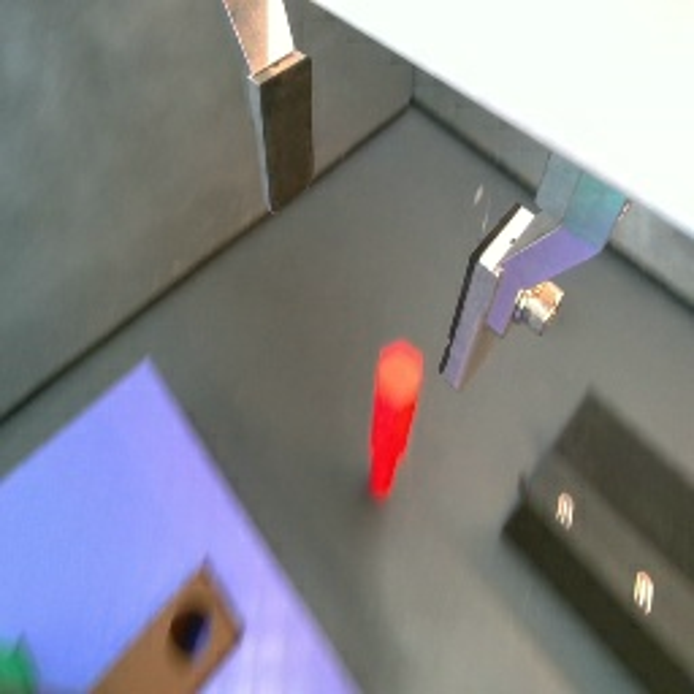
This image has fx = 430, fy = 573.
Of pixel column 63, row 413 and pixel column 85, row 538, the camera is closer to pixel column 85, row 538.
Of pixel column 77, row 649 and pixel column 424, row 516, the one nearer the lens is pixel column 77, row 649.
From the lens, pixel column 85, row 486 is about 21.9 centimetres away.
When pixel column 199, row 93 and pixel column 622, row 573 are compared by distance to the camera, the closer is pixel column 622, row 573.
